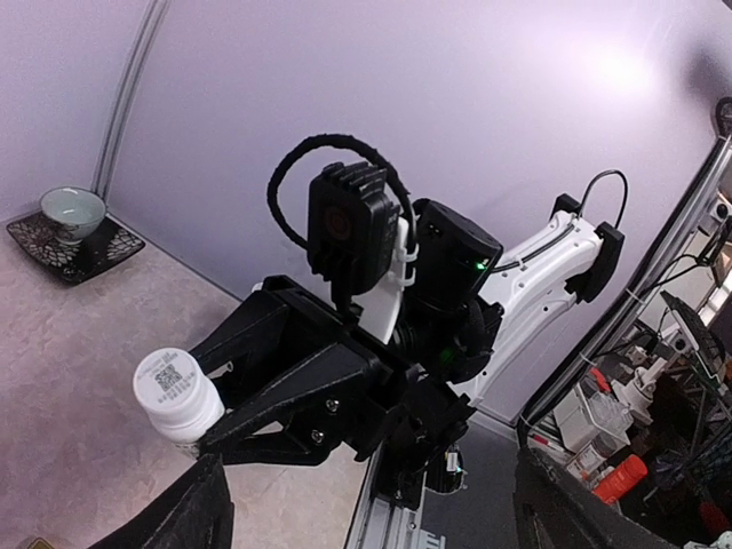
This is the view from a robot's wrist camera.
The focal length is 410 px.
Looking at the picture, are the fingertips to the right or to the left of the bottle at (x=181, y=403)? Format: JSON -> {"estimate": "right"}
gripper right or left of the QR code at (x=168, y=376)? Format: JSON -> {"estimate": "right"}
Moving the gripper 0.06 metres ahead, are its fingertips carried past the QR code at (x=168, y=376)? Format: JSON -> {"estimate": true}
